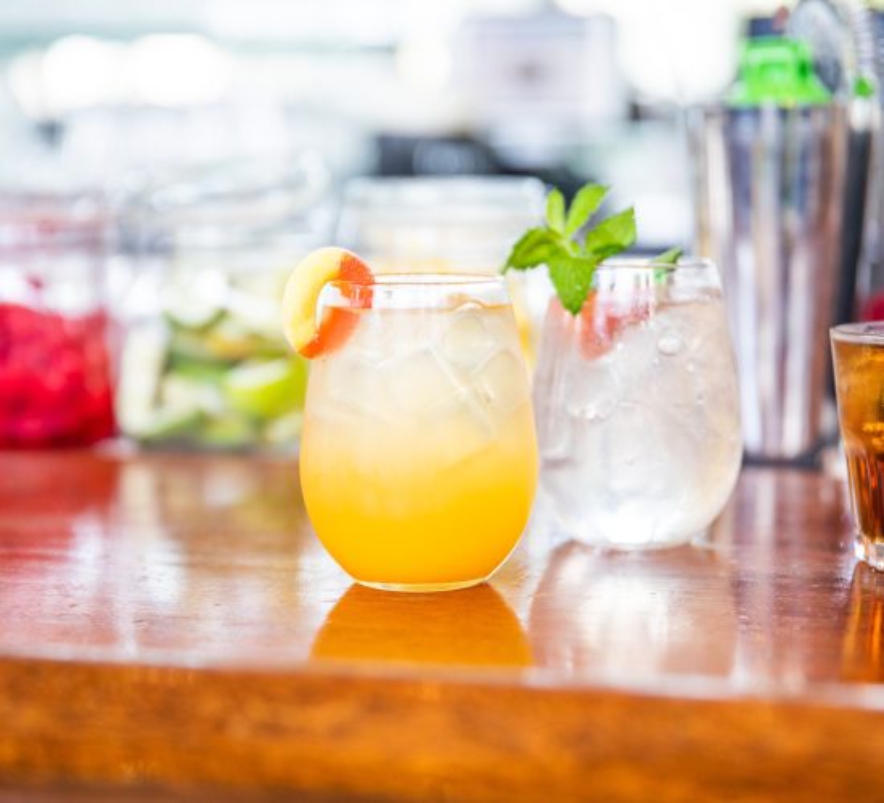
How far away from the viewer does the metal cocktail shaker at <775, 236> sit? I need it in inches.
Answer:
Maybe 43.3 in.
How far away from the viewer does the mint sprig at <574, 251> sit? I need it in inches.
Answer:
Maybe 34.7 in.
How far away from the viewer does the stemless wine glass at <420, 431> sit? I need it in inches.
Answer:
Maybe 32.2 in.
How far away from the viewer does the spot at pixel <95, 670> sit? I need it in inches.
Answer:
Maybe 29.5 in.
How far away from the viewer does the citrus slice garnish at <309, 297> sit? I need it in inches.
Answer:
Maybe 32.9 in.
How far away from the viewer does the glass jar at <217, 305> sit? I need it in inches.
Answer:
Maybe 46.8 in.
